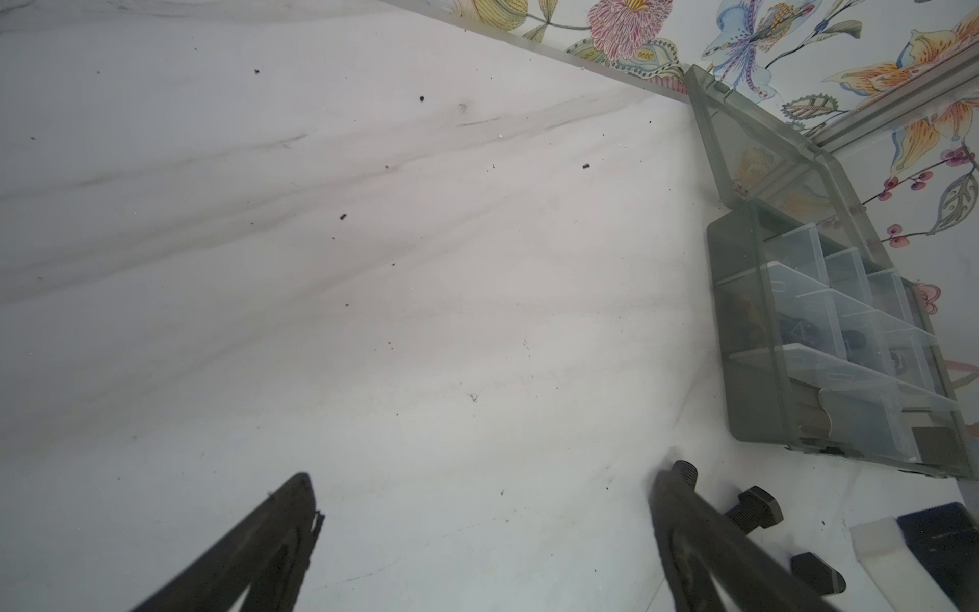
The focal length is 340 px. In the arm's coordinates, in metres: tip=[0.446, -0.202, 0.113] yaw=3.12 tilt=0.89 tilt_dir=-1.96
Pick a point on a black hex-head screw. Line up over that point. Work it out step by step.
Black hex-head screw: pixel (756, 513)
Where the gripper would land: (409, 461)
Gap right in the image: about 0.244 m
Gap up in the image: about -0.039 m
Image right, in the arm's axes = (cos(yaw), sin(yaw)) = (cos(3.12), sin(3.12)) = (-1.000, 0.022)
Image up, in the arm's axes = (-sin(yaw), cos(yaw)) = (-0.022, -1.000)
Move = gap right * image right + gap up * image up = 0.244 * (-1.000, 0.022) + (-0.039) * (-0.022, -1.000) = (-0.243, 0.044) m
New position = tip + move = (0.446, -0.202) + (-0.243, 0.044) = (0.203, -0.158) m
Distance to move = sqrt((-0.243)^2 + 0.044^2) = 0.247 m
Lined up before the move (within 0.02 m)? 0.247 >= 0.02, so no
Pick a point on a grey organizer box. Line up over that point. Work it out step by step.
Grey organizer box: pixel (838, 383)
Where the gripper would land: (409, 461)
Gap right in the image: about 0.385 m
Gap up in the image: about 0.049 m
Image right, in the arm's axes = (cos(yaw), sin(yaw)) = (cos(3.12), sin(3.12)) = (-1.000, 0.022)
Image up, in the arm's axes = (-sin(yaw), cos(yaw)) = (-0.022, -1.000)
Move = gap right * image right + gap up * image up = 0.385 * (-1.000, 0.022) + 0.049 * (-0.022, -1.000) = (-0.386, -0.041) m
New position = tip + move = (0.446, -0.202) + (-0.386, -0.041) = (0.060, -0.243) m
Distance to move = sqrt((-0.386)^2 + (-0.041)^2) = 0.388 m
Lined up before the move (within 0.02 m)? 0.388 >= 0.02, so no
